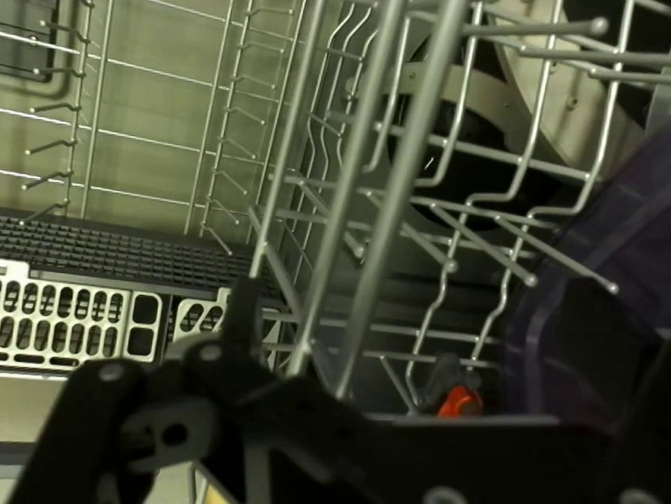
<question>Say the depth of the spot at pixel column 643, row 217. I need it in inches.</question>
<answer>9.5 in from the camera.</answer>
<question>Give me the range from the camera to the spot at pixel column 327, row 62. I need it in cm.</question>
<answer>The depth is 59.4 cm.</answer>
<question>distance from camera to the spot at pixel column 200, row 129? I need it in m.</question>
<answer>0.595 m.</answer>
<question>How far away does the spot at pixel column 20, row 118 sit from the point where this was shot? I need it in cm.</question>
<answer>54.3 cm.</answer>
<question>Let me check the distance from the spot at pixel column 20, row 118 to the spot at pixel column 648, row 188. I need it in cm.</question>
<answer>I get 54.9 cm.</answer>
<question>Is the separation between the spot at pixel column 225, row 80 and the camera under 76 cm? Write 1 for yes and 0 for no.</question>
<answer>1</answer>
